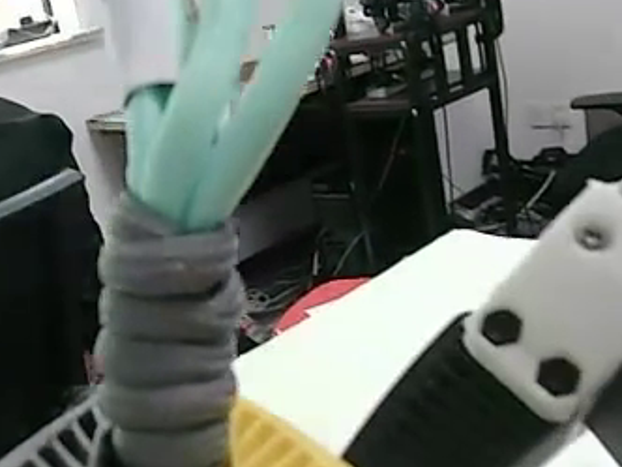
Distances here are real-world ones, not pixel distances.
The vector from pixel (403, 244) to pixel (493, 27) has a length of 55 cm.
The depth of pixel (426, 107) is 190 cm.
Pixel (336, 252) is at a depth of 225 cm.
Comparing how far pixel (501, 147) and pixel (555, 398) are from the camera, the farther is pixel (501, 147).
